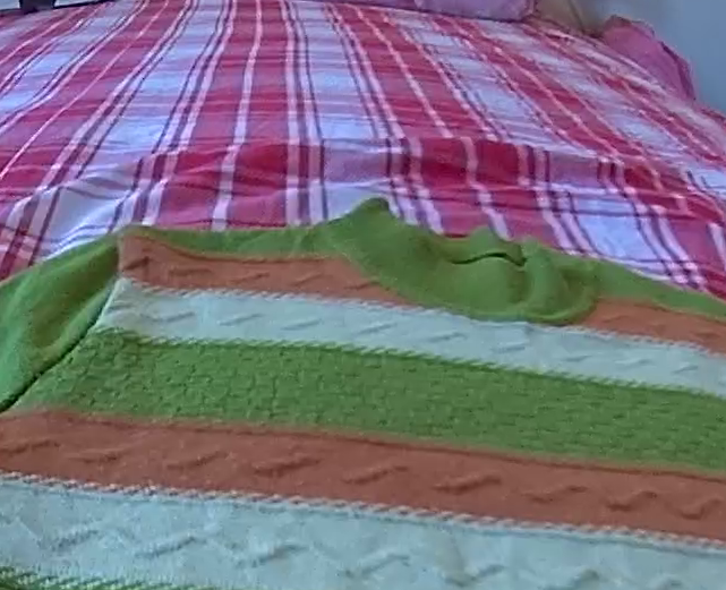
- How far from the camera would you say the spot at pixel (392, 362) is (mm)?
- Roughly 276 millimetres.
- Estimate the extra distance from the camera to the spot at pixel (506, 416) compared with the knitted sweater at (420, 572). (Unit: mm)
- The spot at pixel (506, 416) is 72 millimetres farther back.
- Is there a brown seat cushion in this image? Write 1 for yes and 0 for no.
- 0
